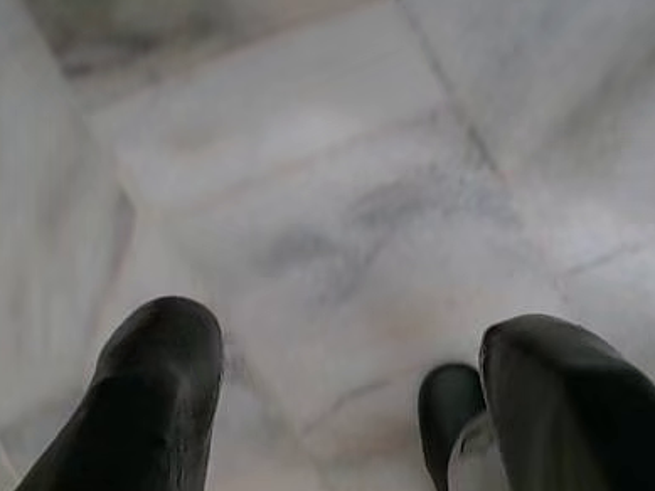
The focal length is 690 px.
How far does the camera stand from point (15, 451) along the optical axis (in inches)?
26.16

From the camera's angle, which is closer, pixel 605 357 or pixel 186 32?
pixel 605 357

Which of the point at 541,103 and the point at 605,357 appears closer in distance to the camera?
the point at 605,357

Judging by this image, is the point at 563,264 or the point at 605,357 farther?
the point at 563,264

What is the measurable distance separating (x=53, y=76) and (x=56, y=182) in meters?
0.105

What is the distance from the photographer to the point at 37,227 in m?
0.675

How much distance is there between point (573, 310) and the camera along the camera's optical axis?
63.0cm

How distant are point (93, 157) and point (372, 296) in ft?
1.004

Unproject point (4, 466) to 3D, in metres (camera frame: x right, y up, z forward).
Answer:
(-0.329, -0.226, 0.665)

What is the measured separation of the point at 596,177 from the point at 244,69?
341 mm

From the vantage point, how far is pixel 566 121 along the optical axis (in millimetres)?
637

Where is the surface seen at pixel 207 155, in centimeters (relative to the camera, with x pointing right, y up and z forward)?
(-11.4, 8.5, 66.1)

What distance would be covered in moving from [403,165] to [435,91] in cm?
7.4

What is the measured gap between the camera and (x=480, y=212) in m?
0.637

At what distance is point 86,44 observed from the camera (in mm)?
679

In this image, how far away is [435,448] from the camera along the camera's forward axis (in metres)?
0.598

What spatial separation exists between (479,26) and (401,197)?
17.2cm

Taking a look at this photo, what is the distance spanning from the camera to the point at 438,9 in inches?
25.65

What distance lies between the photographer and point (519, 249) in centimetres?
63.2

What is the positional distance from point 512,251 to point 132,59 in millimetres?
407

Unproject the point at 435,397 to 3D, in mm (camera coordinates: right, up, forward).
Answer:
(98, -139, 611)
